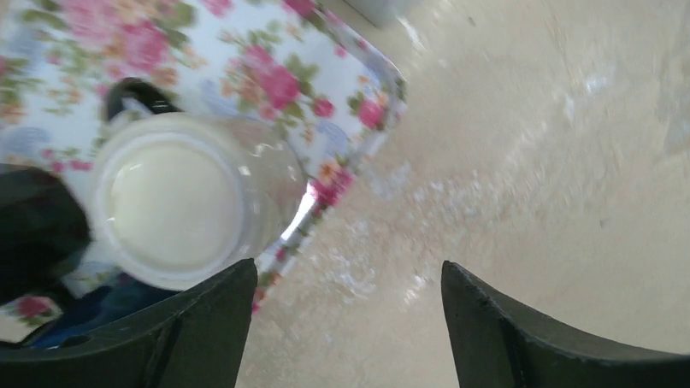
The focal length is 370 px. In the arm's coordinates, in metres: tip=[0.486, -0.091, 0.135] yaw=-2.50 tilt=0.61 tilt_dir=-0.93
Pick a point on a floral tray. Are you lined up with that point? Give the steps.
Floral tray: pixel (200, 46)
Spot straight below the gripper: (354, 203)
Offset right in the picture ≈ -0.097 m
Offset up in the picture ≈ 0.102 m
Picture right, in the arm's axes = (cos(yaw), sin(yaw)) = (cos(-2.50), sin(-2.50)) = (-0.801, -0.598)
Picture up, in the arm's axes = (-sin(yaw), cos(yaw)) = (0.598, -0.801)
Move = offset right · picture right + offset up · picture up = -0.097 · (-0.801, -0.598) + 0.102 · (0.598, -0.801) = (0.139, -0.024) m
Target = tip + move = (0.486, -0.091) + (0.139, -0.024) = (0.625, -0.115) m
Length of the move = √(0.139² + (-0.024)²) = 0.141 m
Lined up (within 0.02 m)? 0.141 ≥ 0.02, so no
